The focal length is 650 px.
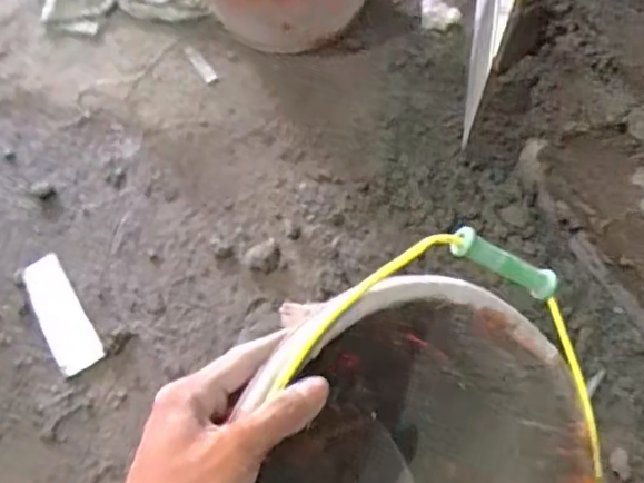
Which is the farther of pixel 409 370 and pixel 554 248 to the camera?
pixel 554 248

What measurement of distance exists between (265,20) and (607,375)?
509 mm

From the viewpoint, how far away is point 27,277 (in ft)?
2.101

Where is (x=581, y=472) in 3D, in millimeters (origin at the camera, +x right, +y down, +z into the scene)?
(171, 152, 428)

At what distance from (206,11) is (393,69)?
0.779 ft

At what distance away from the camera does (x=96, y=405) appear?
0.596 metres

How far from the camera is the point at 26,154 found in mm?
710

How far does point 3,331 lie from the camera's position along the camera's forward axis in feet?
2.046

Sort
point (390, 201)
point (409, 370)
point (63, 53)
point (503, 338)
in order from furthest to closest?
point (63, 53) → point (390, 201) → point (409, 370) → point (503, 338)

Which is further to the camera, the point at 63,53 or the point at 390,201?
the point at 63,53

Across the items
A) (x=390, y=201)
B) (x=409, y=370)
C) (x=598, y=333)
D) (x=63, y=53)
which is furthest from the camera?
(x=63, y=53)

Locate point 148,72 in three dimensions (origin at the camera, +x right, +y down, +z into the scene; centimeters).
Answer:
(-20.5, -19.9, 76.8)

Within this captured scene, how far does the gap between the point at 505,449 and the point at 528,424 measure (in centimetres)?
3.5

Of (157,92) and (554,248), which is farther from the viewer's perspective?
(157,92)

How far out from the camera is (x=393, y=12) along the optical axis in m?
0.793

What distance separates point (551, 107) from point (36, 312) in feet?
1.702

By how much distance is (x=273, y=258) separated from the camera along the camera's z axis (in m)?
0.662

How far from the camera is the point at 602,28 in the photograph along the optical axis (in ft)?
1.567

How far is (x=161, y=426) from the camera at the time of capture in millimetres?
305

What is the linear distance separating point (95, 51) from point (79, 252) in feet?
0.872

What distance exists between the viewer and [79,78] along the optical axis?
75.3 centimetres

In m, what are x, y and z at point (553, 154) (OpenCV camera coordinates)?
(0.212, -0.080, 0.595)

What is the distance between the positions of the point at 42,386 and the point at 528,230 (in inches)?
19.18
